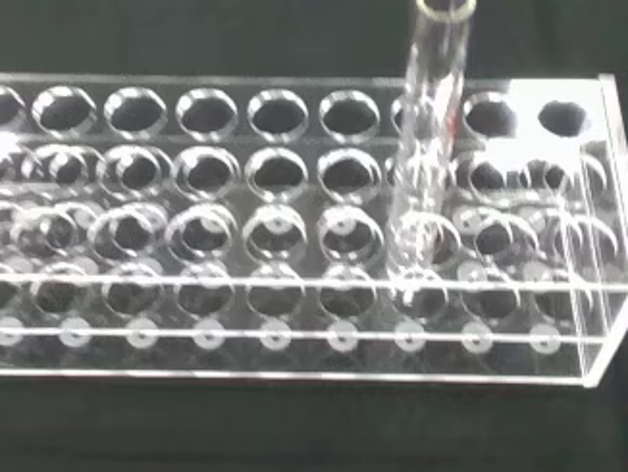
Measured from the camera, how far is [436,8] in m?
0.32

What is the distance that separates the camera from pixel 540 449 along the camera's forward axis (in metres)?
0.40

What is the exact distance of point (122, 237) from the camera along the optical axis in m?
0.39

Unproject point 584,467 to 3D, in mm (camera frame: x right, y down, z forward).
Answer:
(89, 76, 399)

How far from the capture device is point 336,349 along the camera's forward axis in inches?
16.37

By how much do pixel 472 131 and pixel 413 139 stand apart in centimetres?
3.2

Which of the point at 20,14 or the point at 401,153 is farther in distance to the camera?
the point at 20,14

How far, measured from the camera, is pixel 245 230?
0.38m

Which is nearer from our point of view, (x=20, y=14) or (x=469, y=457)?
(x=469, y=457)

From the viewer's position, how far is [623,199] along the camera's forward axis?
14.41 inches

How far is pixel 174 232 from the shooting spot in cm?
38.2

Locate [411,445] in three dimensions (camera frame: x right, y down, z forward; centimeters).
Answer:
(3.3, 7.1, 40.1)

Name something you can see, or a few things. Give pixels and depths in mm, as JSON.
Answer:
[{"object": "tube", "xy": [430, 139], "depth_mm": 358}, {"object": "rack", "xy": [224, 234], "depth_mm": 389}]

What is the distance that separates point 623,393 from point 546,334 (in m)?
0.04

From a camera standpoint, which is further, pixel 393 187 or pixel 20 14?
pixel 20 14

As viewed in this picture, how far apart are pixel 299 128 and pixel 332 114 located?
0.01 meters

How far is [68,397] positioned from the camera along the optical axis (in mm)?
408

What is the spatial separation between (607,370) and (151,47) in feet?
0.74
